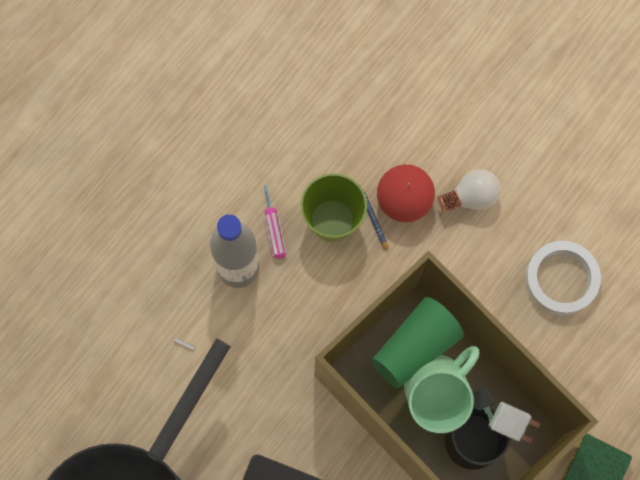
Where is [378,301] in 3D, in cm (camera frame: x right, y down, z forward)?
(7.4, 7.8, 164.7)

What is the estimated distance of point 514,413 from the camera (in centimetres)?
165.3

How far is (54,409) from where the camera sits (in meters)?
1.779

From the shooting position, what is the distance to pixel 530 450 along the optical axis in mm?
1770

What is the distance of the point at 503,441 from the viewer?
1722 mm

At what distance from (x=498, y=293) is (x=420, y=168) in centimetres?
20.7

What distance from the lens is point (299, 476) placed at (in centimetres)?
175.3

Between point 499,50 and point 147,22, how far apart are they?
0.520 m

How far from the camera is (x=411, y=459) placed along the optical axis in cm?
161.2

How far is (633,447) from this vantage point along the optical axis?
1.776 m

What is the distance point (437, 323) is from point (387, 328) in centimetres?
17.4

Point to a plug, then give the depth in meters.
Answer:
(512, 422), 1.654 meters

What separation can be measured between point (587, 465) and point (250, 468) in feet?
1.484

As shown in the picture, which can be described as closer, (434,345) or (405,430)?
(434,345)

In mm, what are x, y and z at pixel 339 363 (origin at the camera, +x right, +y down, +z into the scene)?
(27, 170, 1796)

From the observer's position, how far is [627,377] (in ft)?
5.902

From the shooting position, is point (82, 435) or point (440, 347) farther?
point (82, 435)

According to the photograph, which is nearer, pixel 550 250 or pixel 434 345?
pixel 434 345
